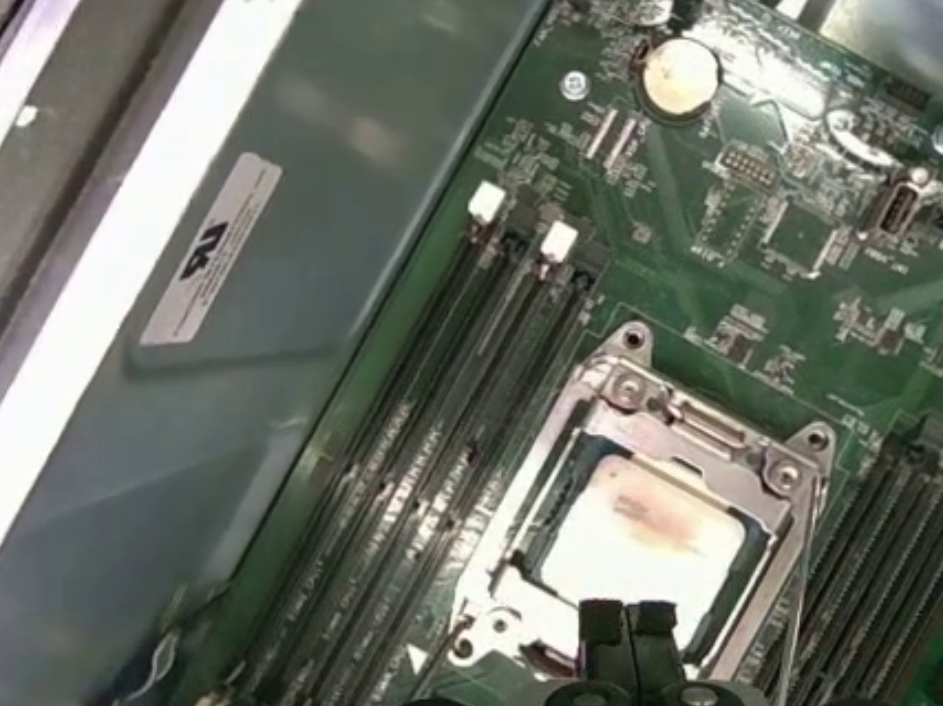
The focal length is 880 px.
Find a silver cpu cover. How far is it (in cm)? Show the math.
Position in the image: (650, 497)
Endpoints: (518, 477), (769, 615)
Span in the image = √((769 - 518)² + (615 - 477)²) = 286 px
Real span ≈ 7.5 cm
Depth = focal length · real span / span in the image = 880 · 7.5 / 286 = 23.1 cm
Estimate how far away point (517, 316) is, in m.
0.23
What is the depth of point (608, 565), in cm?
22.5
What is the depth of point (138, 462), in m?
0.14
